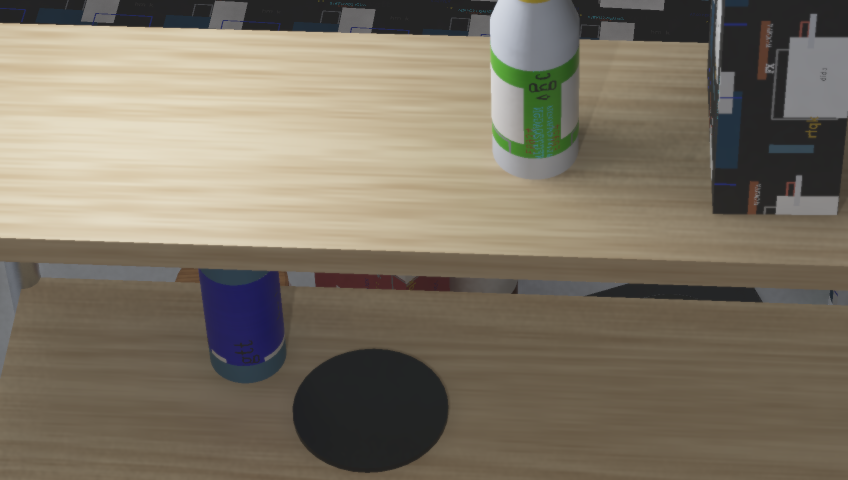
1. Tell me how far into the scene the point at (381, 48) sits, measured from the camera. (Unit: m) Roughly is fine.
1.5 m
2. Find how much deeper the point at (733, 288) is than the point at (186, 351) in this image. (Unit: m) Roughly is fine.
0.3 m
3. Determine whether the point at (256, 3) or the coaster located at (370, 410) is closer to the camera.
The coaster located at (370, 410)
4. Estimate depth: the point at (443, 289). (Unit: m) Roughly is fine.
1.8 m
